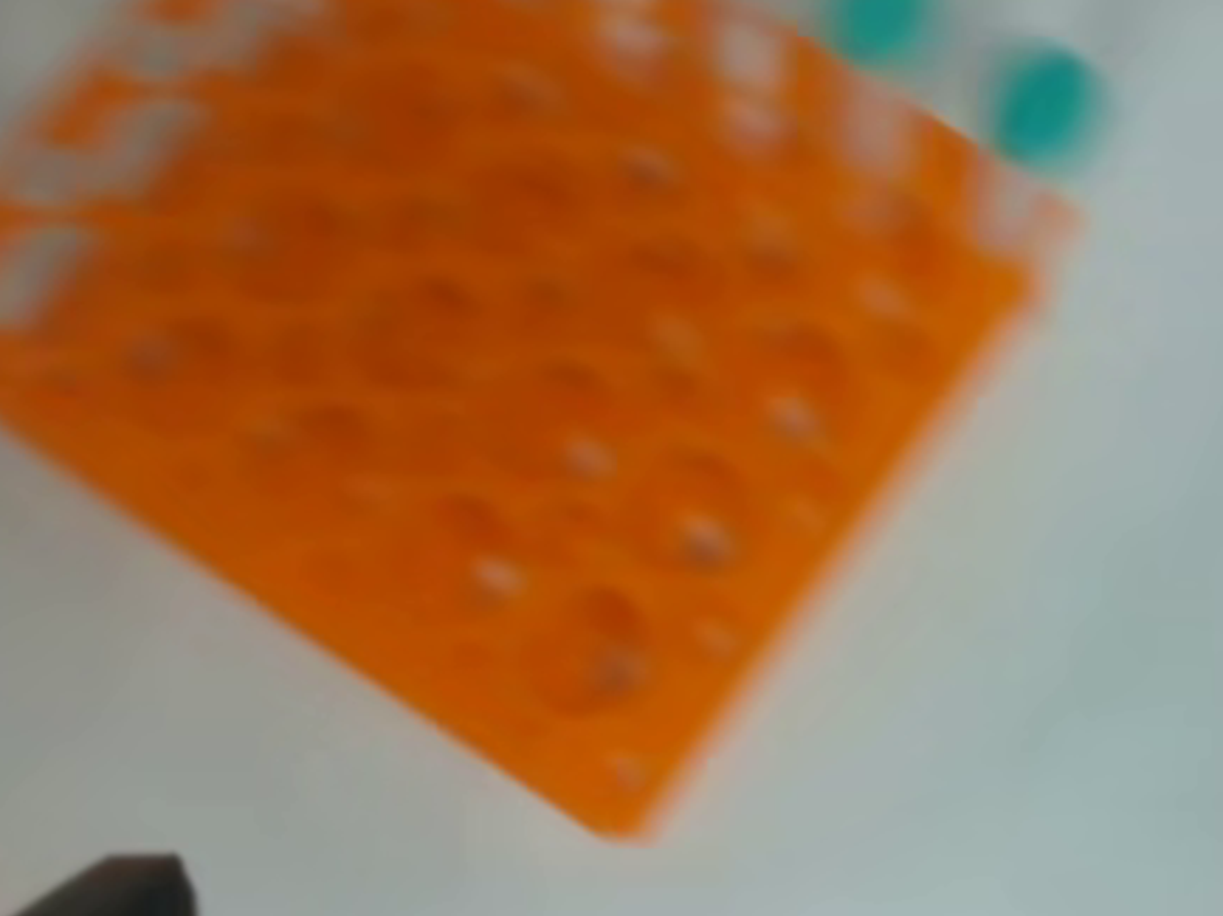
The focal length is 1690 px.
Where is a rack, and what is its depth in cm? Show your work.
Location: (460, 393)
Endpoints: (114, 25), (847, 531)
Span in pixels = √((847 - 114)² + (531 - 25)²) = 891 px
Real span ≈ 19.1 cm
Depth = focal length × real span / span in pixels = 1690 × 19.1 / 891 = 36.2 cm
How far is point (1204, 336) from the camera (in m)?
0.43
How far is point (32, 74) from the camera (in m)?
0.39
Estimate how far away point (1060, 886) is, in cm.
40.2
